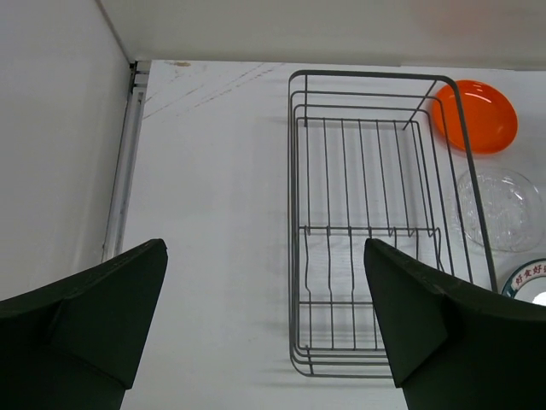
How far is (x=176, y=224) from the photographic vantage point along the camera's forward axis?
51.6 centimetres

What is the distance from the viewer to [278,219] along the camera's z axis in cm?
52.3

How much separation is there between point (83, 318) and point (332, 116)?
1.831 feet

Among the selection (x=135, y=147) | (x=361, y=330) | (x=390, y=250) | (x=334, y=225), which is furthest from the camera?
(x=135, y=147)

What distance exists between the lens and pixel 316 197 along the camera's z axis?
53.7 cm

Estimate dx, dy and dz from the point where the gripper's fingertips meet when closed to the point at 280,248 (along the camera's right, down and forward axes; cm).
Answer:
(1.3, 4.2, 35.9)

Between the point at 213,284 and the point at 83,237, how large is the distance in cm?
20.4

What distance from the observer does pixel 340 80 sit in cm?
61.4

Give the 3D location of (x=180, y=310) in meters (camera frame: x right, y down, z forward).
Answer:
(-0.136, 0.144, 0.476)

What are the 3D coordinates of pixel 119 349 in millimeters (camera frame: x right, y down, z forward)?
(-49, 44, 104)

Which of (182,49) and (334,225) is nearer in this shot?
(334,225)

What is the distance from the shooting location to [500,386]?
67 mm

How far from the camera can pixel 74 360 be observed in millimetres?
81

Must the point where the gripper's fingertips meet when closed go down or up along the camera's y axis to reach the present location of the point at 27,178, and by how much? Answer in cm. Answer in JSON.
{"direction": "up", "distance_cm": 5.1}

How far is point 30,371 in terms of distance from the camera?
6.6 centimetres

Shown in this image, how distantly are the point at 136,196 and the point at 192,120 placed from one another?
0.160 meters

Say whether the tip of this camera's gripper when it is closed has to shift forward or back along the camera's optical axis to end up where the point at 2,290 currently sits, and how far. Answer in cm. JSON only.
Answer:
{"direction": "forward", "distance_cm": 19.1}

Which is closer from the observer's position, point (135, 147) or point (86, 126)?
point (86, 126)

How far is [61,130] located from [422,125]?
0.565m

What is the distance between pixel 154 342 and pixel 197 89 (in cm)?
42.3

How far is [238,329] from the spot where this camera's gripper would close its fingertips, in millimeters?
358

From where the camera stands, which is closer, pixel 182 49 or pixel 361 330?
pixel 361 330

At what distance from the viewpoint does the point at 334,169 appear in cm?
55.4

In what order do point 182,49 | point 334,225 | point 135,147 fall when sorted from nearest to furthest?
1. point 334,225
2. point 135,147
3. point 182,49

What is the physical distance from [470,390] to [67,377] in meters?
0.094

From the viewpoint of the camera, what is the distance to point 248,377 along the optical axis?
0.451 metres

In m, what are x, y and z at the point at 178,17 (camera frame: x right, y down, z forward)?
(-0.158, -0.313, 0.540)
